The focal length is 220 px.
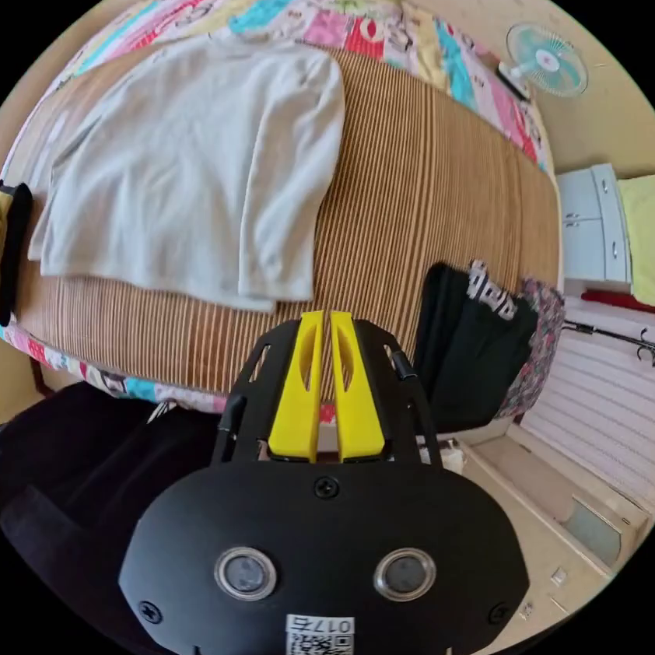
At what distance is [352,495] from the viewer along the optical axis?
44mm

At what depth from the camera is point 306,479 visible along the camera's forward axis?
4.7cm

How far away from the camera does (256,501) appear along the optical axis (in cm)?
4.2

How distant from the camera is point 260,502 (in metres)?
0.042

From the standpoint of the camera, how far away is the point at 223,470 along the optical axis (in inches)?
1.88

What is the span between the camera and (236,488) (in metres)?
0.044

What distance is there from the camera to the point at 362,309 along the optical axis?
29.5 centimetres
